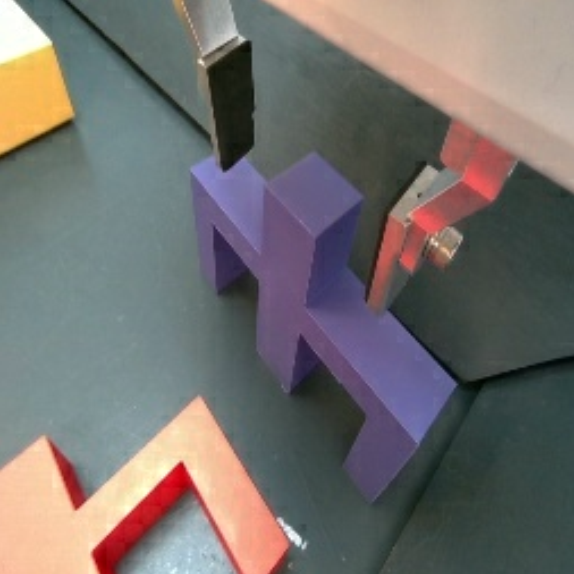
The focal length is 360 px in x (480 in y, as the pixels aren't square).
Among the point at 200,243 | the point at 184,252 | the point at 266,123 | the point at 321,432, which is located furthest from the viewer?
the point at 266,123

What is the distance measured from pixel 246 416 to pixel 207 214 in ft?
0.297

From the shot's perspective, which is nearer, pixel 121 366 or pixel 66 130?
pixel 121 366

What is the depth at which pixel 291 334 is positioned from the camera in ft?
0.592

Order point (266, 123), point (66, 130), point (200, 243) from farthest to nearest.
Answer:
point (66, 130) > point (266, 123) > point (200, 243)

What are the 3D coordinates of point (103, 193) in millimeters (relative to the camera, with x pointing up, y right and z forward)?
(56, -147, 279)

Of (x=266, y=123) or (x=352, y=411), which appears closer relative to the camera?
(x=352, y=411)

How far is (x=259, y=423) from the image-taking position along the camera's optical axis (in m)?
0.204

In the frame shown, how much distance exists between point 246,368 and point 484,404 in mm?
142

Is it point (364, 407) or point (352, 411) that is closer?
point (364, 407)

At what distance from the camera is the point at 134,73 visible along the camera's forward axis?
364mm

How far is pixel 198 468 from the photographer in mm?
160

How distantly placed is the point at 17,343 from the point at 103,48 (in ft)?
0.924

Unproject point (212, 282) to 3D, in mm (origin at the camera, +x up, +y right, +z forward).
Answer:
(2, -51, 242)

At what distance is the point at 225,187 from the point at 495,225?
0.159 meters

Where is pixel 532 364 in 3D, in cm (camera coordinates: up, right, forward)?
(-3.3, 14.1, 20.3)

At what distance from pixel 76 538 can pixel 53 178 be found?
22.5 cm

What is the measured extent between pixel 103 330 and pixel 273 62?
196mm

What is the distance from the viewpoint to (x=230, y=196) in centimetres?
19.2

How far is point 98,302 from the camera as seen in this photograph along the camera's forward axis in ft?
0.759

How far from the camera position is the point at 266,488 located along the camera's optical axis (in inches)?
7.38

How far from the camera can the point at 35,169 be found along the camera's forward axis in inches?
11.23

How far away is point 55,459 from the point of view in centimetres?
15.7
